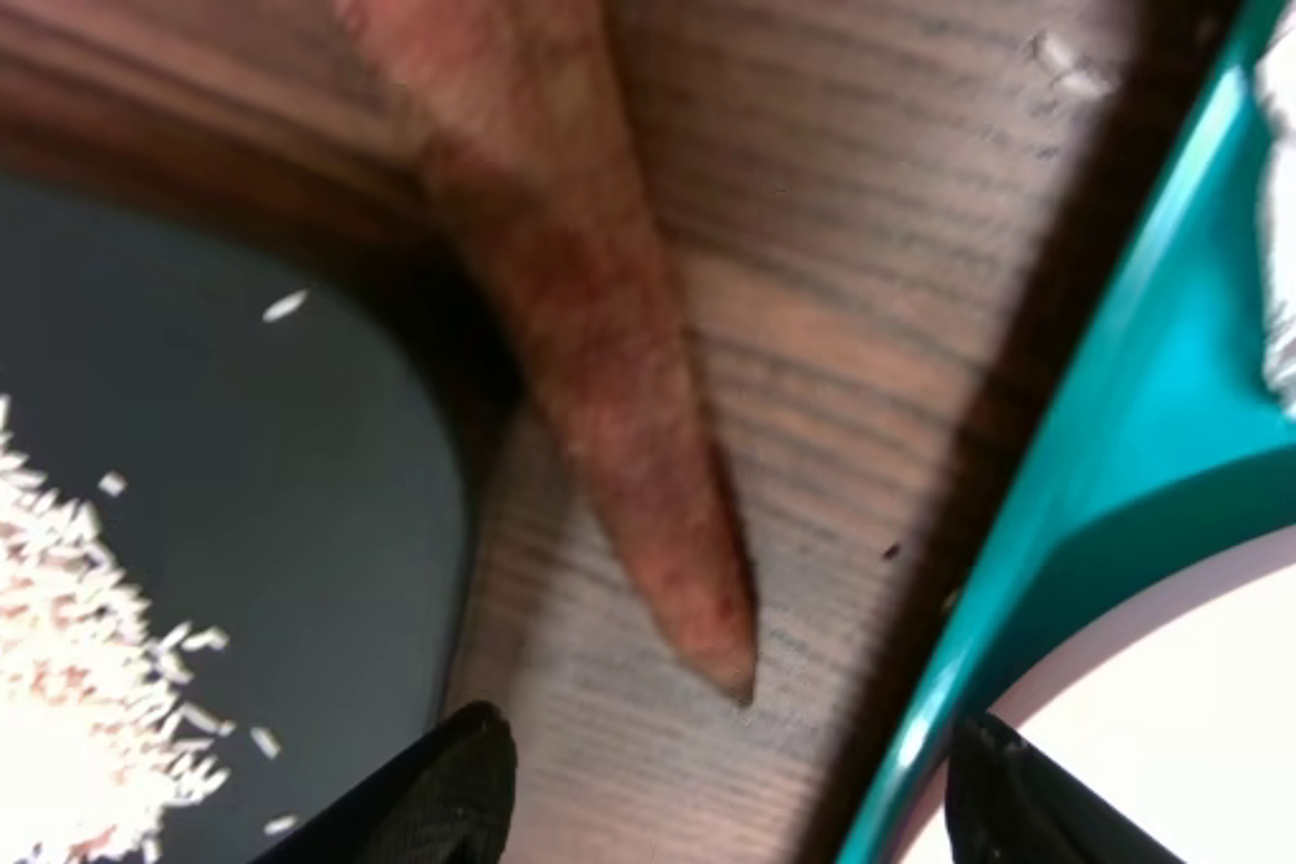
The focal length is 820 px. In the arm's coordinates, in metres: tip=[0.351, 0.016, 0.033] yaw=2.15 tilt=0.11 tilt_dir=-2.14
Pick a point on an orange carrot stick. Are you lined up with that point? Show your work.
Orange carrot stick: pixel (496, 64)
Going straight down, the gripper lands at: (737, 614)
Error right in the picture: about -0.025 m
Error up in the picture: about 0.073 m
Picture right, in the arm's axes = (cos(yaw), sin(yaw)) = (cos(2.15), sin(2.15)) = (-0.547, 0.837)
Picture up, in the arm's axes = (-sin(yaw), cos(yaw)) = (-0.837, -0.547)
Move = error right * picture right + error up * picture up = -0.025 * (-0.547, 0.837) + 0.073 * (-0.837, -0.547) = (-0.047, -0.061) m
New position = tip + move = (0.351, 0.016) + (-0.047, -0.061) = (0.304, -0.045) m
Distance to move = sqrt((-0.047)^2 + (-0.061)^2) = 0.077 m
Lined up (within 0.02 m)? 0.077 >= 0.02, so no
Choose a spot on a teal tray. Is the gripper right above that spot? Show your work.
Teal tray: pixel (1170, 468)
Going straight down, the gripper lands at: (737, 614)
Error right in the picture: about 0.062 m
Error up in the picture: about 0.022 m
Picture right, in the arm's axes = (cos(yaw), sin(yaw)) = (cos(2.15), sin(2.15)) = (-0.547, 0.837)
Picture up, in the arm's axes = (-sin(yaw), cos(yaw)) = (-0.837, -0.547)
Move = error right * picture right + error up * picture up = 0.062 * (-0.547, 0.837) + 0.022 * (-0.837, -0.547) = (-0.052, 0.040) m
New position = tip + move = (0.351, 0.016) + (-0.052, 0.040) = (0.299, 0.056) m
Distance to move = sqrt((-0.052)^2 + 0.040^2) = 0.066 m
Lined up (within 0.02 m)? 0.066 >= 0.02, so no
